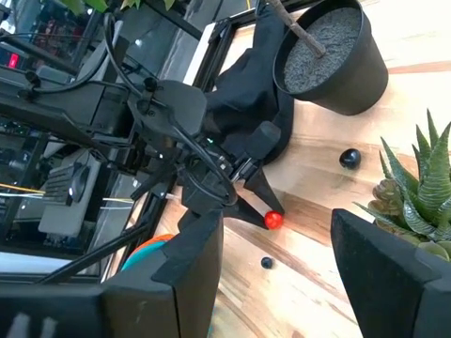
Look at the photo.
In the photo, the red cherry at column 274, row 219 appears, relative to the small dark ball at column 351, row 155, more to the left.
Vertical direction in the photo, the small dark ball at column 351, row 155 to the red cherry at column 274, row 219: down.
